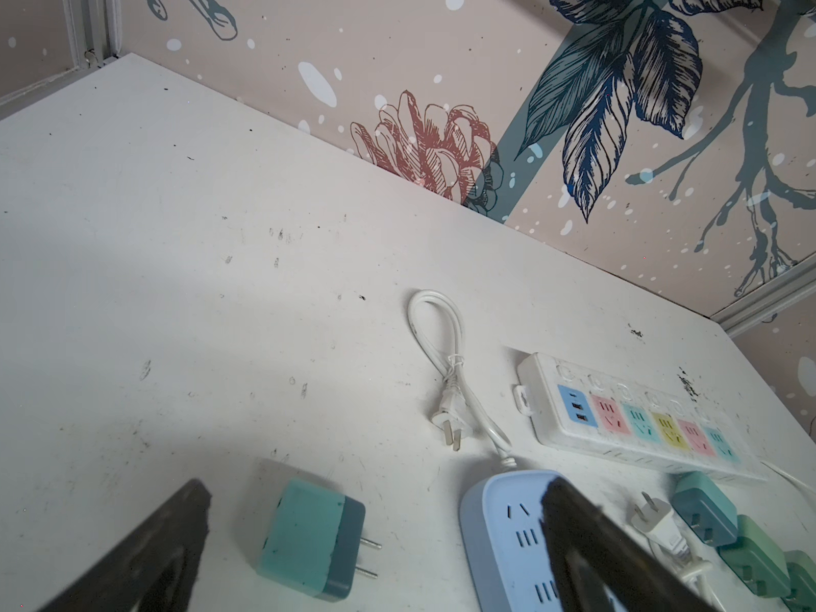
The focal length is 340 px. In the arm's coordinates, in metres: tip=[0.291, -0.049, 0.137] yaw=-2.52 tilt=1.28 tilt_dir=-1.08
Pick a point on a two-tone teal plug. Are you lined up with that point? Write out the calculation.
Two-tone teal plug: at (310, 536)
Going straight down, the gripper lands at: (281, 568)
Offset right in the image ≈ 0.012 m
Offset up in the image ≈ 0.013 m
Image right, in the arm's axes = (cos(yaw), sin(yaw)) = (cos(-2.52), sin(-2.52)) = (-0.813, -0.582)
Image up, in the arm's axes = (-sin(yaw), cos(yaw)) = (0.582, -0.813)
Move = offset right × image right + offset up × image up = 0.012 × (-0.813, -0.582) + 0.013 × (0.582, -0.813) = (-0.002, -0.018) m
Goal = tip + move = (0.291, -0.049) + (-0.002, -0.018) = (0.289, -0.067) m
Length of the move = √((-0.002)² + (-0.018)²) = 0.018 m
Lined up (within 0.02 m)? 0.018 < 0.02, so yes
